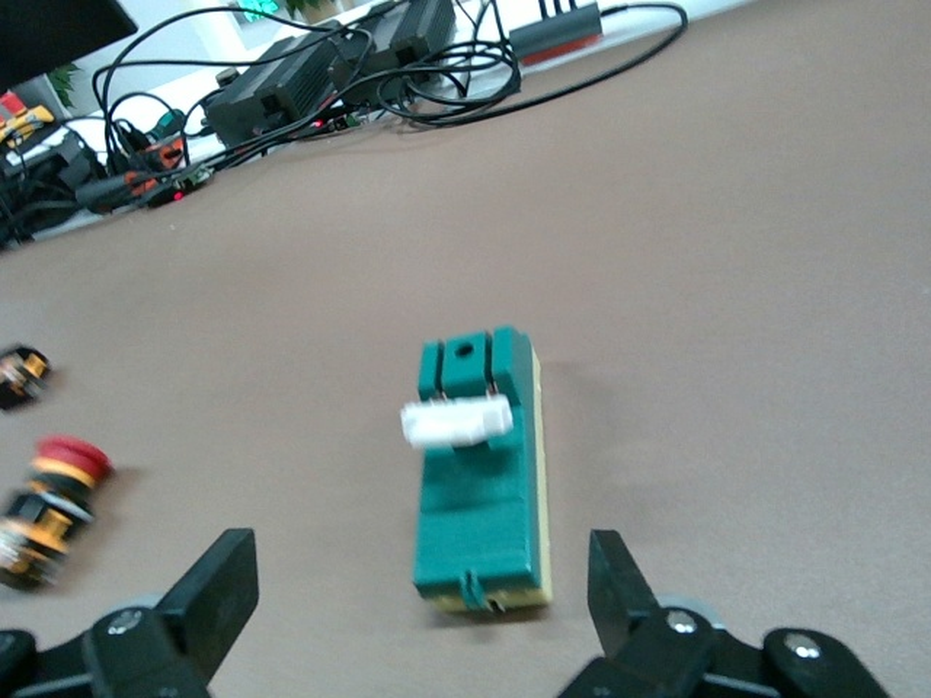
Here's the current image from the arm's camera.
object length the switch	107 mm
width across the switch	48 mm
